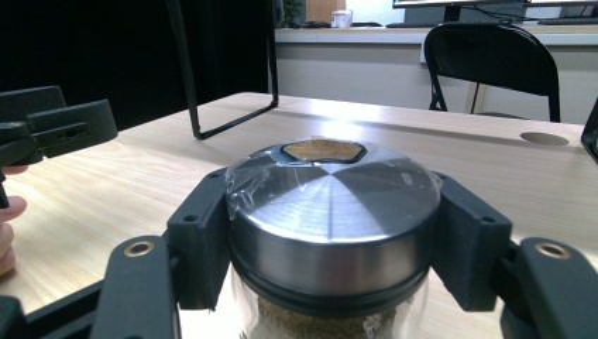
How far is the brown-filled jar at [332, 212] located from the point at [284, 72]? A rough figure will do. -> 1.9 metres
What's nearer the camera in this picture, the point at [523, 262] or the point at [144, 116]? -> the point at [523, 262]
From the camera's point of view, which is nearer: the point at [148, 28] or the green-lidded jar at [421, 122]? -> I don't see any green-lidded jar in this image.
